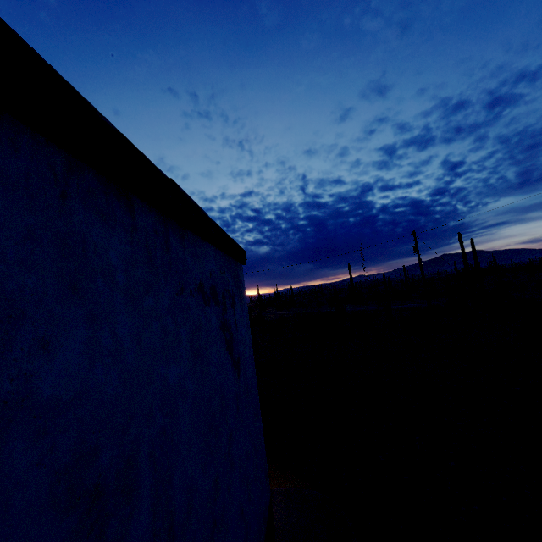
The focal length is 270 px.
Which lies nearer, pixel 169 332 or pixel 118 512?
pixel 118 512

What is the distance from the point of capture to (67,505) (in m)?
0.97

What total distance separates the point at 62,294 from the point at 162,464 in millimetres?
1179

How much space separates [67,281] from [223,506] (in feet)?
8.25

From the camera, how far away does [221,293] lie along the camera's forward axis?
134 inches

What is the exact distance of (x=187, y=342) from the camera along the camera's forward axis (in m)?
2.19

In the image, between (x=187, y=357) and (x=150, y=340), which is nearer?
(x=150, y=340)

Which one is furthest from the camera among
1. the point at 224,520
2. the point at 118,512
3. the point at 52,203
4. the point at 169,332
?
the point at 224,520

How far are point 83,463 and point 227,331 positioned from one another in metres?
2.36

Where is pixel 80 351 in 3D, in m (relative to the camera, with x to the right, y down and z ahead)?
(-0.79, 0.34, 1.13)

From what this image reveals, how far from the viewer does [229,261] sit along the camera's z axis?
412 cm

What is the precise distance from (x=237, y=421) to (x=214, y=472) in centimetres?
94

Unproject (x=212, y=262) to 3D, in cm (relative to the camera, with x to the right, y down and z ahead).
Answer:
(-69, -10, 319)

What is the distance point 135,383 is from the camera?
146cm

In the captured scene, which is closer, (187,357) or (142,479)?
(142,479)

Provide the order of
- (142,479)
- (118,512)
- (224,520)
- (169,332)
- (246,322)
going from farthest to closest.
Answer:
(246,322), (224,520), (169,332), (142,479), (118,512)

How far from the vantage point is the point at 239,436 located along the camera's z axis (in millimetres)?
3262

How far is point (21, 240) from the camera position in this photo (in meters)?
0.95

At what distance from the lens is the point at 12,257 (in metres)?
0.91

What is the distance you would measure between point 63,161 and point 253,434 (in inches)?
162

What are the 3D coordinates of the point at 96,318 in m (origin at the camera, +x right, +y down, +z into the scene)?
(-0.80, 0.22, 1.25)

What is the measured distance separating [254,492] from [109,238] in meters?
3.84

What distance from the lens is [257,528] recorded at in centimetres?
350
